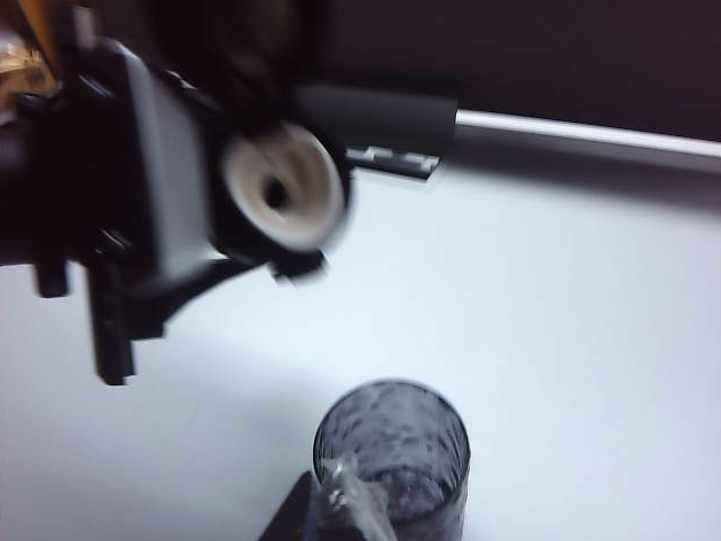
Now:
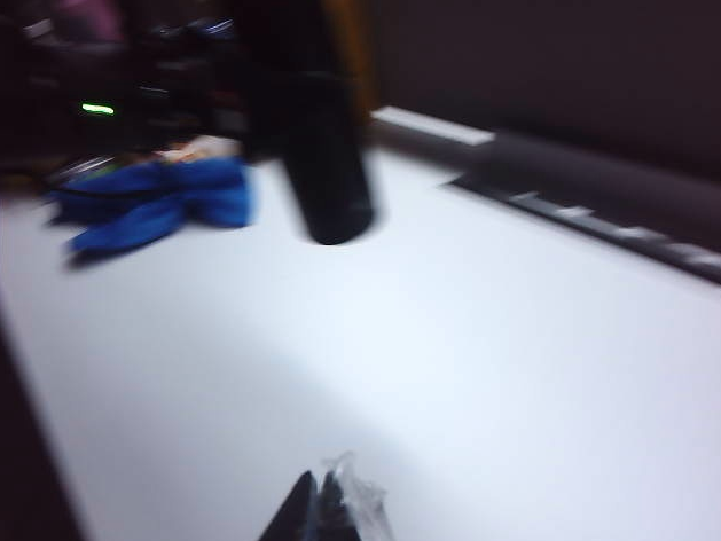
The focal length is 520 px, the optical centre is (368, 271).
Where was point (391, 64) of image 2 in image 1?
[118, 18]
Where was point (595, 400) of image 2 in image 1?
[342, 294]
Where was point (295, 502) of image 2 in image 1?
on the gripper
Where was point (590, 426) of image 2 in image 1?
[339, 315]
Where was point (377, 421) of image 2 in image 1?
[147, 366]
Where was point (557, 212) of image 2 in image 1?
hidden
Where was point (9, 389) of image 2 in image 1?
out of view
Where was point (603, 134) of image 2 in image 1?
[330, 65]
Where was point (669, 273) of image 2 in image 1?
[398, 178]
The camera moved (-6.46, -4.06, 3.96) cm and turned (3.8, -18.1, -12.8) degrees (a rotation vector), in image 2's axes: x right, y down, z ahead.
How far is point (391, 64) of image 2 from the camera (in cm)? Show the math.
Same point in image 1: (118, 18)
Lens distortion: small
With the camera's turn undone = (118, 18) rotated by (-3.8, 18.1, 12.8) degrees = (352, 50)
Parallax in x = 352 - 391 = -39 px
Pixels from centre = 352 - 368 = -16 px
Depth = (focal length * move right - pixels from centre * move ahead) / parallax = (520 * (-6.46) - (-16) * 3.96) / (-39) = (-3359.2 - (-63.36)) / (-39) = -3295.84 / (-39) = 84.5 cm
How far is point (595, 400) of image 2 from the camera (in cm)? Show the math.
Same point in image 1: (342, 294)
Lens distortion: small
With the camera's turn undone = (342, 294) rotated by (-3.8, 18.1, 12.8) degrees = (500, 342)
Parallax in x = 500 - 595 = -95 px
Pixels from centre = 500 - 368 = 132 px
Depth = (focal length * move right - pixels from centre * move ahead) / parallax = (520 * (-6.46) - 132 * 3.96) / (-95) = (-3359.2 - 522.72) / (-95) = -3881.92 / (-95) = 40.9 cm
